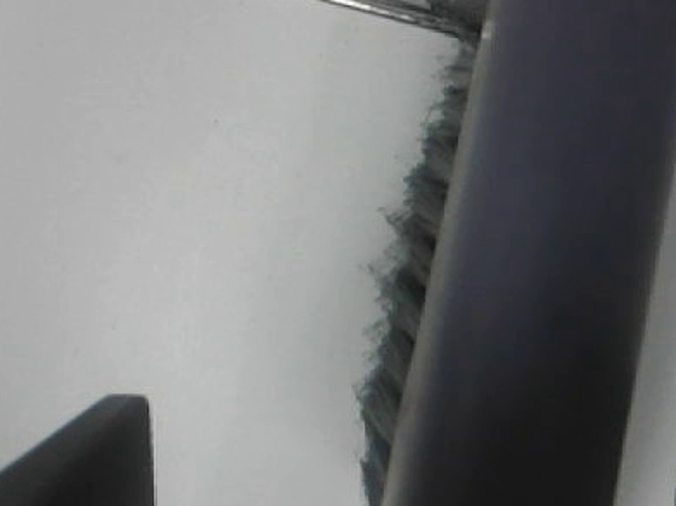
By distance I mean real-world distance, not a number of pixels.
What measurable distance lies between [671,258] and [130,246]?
13.9 cm

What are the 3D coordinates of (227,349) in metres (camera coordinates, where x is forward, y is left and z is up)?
(0.231, 0.029, -0.025)

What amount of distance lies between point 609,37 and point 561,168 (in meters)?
0.019

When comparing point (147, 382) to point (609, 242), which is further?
point (147, 382)

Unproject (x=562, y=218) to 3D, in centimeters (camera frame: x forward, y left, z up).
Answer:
(11.0, -2.9, 0.4)

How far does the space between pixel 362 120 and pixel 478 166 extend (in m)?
0.105

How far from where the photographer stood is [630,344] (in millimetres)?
115

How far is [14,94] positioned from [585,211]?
169mm

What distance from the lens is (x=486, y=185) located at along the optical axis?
11.6 centimetres

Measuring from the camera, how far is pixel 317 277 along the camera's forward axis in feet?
0.742

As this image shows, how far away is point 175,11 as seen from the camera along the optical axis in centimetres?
22.2

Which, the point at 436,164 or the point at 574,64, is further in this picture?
the point at 436,164

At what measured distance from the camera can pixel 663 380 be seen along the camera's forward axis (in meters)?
0.218

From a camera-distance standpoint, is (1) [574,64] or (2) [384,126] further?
(2) [384,126]

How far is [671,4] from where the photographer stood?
112mm

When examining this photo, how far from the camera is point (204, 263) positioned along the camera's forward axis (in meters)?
0.229

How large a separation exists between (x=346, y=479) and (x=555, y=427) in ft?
0.422

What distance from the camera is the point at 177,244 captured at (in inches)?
9.04

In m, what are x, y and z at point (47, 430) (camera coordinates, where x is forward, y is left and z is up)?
(0.240, 0.076, -0.047)

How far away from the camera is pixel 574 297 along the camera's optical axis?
11.0 cm

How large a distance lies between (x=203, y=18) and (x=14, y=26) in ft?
0.157
